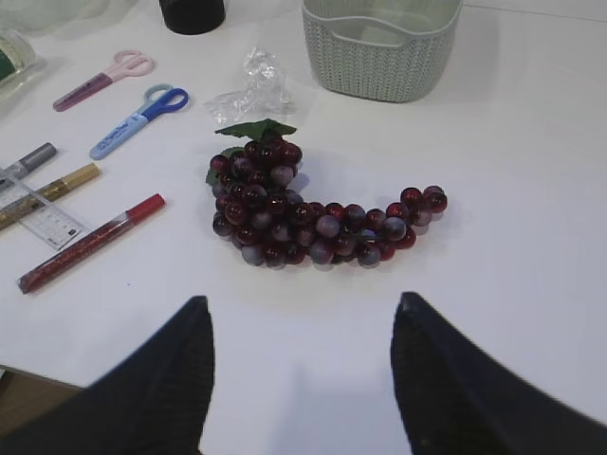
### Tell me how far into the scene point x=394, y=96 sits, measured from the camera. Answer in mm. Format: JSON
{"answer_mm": 492}

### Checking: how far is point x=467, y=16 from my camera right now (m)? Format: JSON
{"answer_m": 0.602}

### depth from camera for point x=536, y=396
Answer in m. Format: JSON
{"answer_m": 0.074}

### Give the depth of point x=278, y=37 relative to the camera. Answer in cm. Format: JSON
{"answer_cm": 58.4}

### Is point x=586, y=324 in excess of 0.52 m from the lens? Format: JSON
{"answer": false}

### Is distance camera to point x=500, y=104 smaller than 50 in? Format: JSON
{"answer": true}

